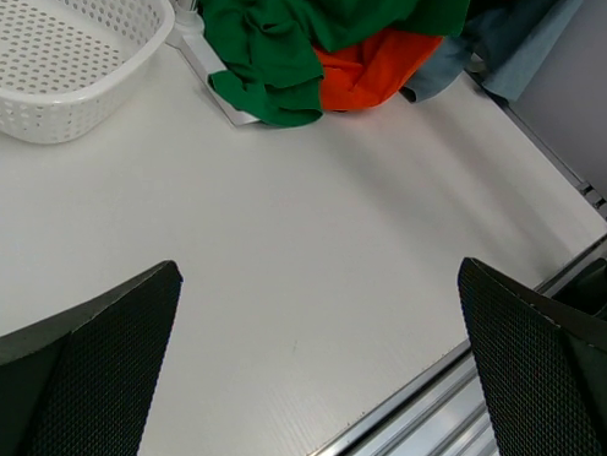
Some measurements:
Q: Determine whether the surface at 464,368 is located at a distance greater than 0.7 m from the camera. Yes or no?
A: no
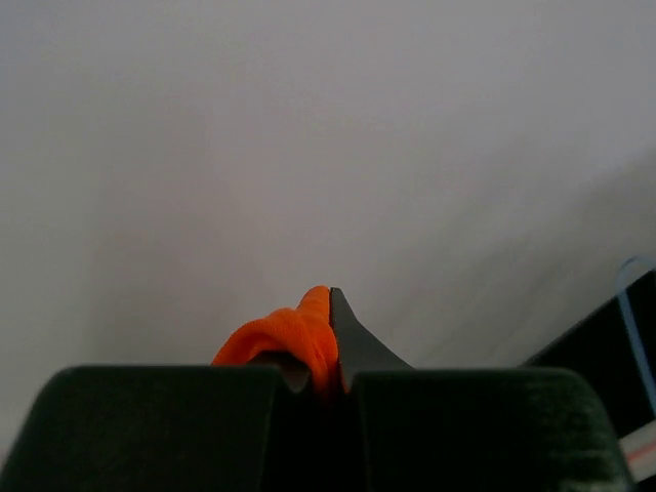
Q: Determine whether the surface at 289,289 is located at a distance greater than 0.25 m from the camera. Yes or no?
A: yes
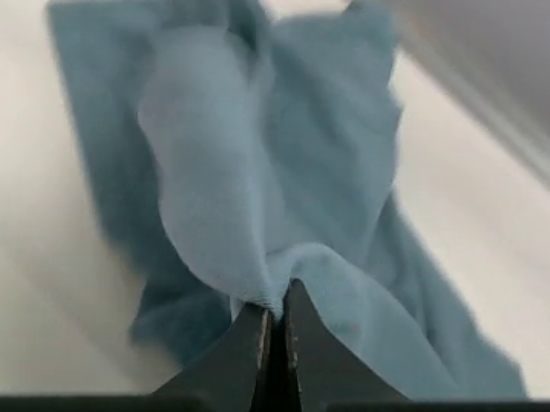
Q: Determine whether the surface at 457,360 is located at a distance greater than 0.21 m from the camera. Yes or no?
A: yes
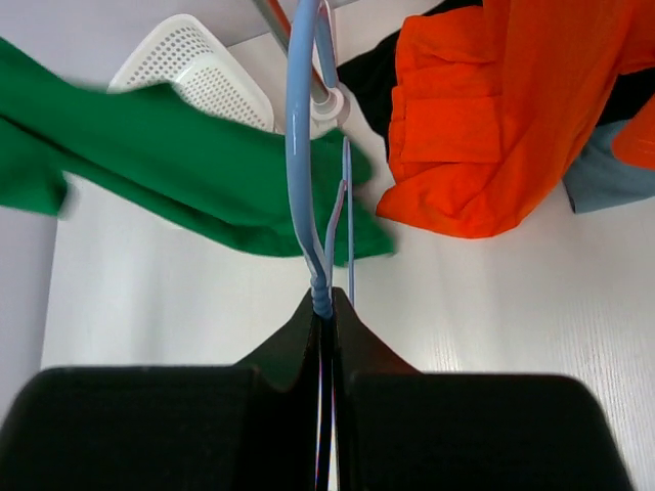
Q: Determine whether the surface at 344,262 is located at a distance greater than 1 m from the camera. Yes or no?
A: no
